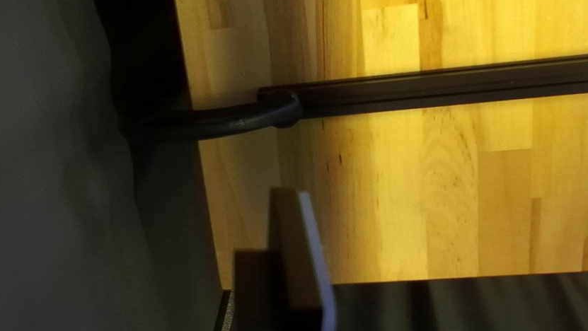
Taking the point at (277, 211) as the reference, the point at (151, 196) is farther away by 52.5 cm.
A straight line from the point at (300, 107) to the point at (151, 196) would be 21.8 cm long.
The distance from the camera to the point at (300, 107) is 49.4 cm.
